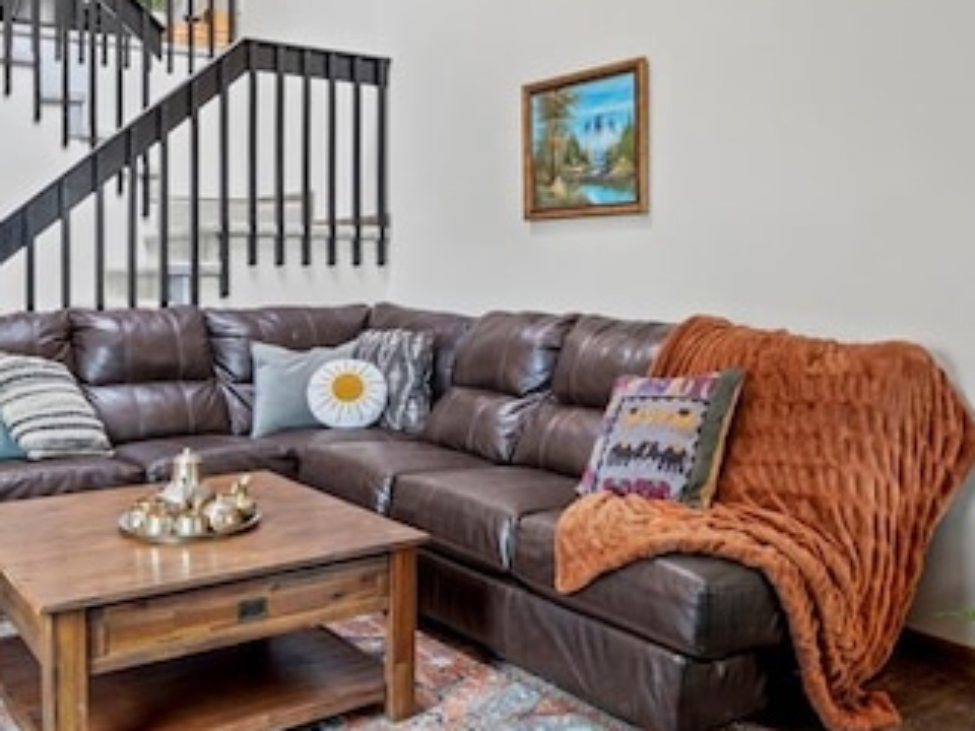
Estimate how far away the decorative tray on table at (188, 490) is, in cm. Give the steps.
Opposite edges: (117, 522), (258, 501)
Actual span ≈ 35.2 cm
Apparent span = sqrt((258 - 117)^2 + (522 - 501)^2) = 143 px
Focal length ≈ 1000 px
Depth = focal length * actual span / apparent span = 1000 * 35.2 / 143 = 246.2 cm
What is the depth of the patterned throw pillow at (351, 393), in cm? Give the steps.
Opposite edges: (305, 393), (387, 393)
Actual span ≈ 33.2 cm
Apparent span = 387 - 305 = 82 px
Depth = focal length * actual span / apparent span = 1000 * 33.2 / 82 = 404.9 cm
